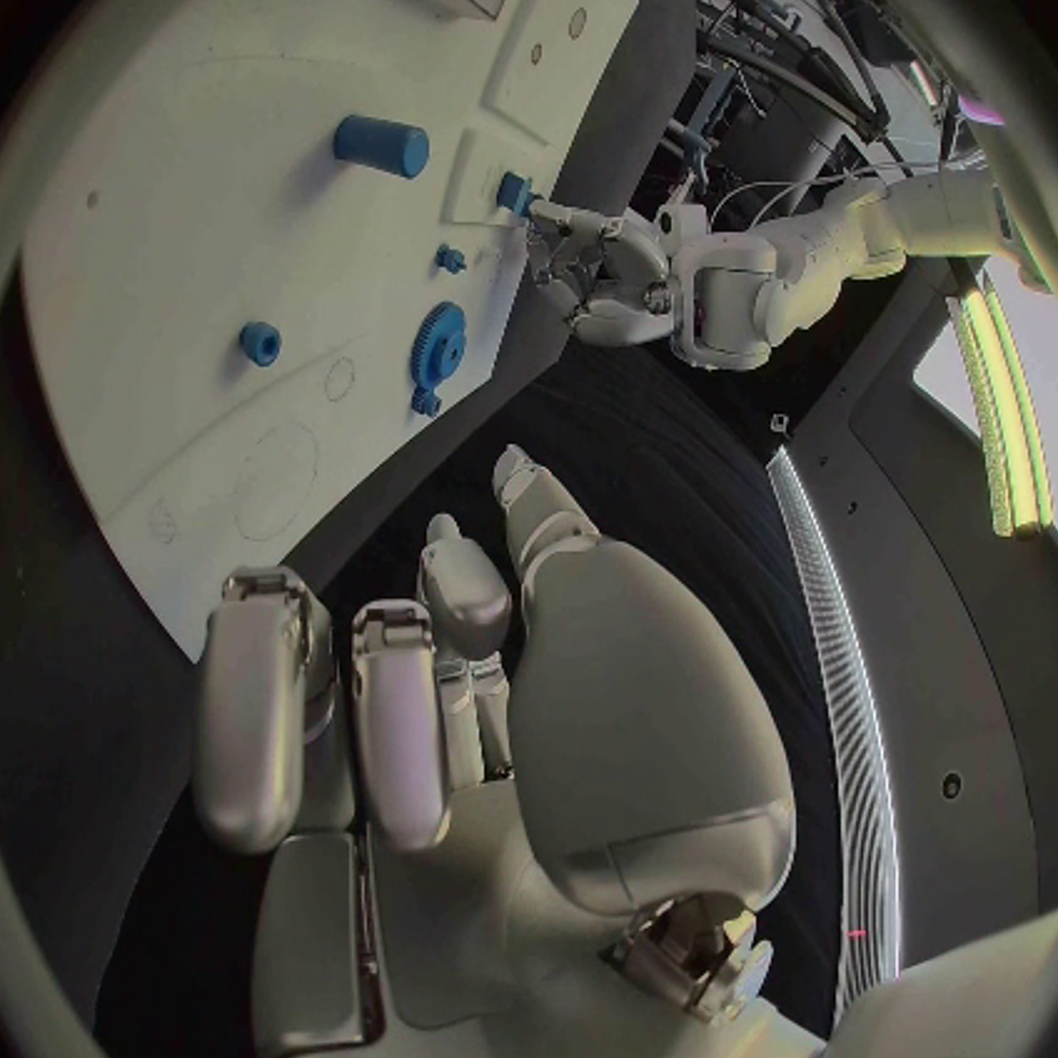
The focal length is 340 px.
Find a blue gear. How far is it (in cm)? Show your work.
Location: (440, 343)
Opposite edges: (428, 391), (450, 304)
Span in the image = sqrt((450 - 428)^2 + (391 - 304)^2) = 90 px
True span ≈ 5.9 cm
Distance = focal length * true span / span in the image = 340 * 5.9 / 90 = 22.3 cm
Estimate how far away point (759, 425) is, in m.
2.423
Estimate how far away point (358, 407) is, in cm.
19.8
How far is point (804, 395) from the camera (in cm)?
227.6
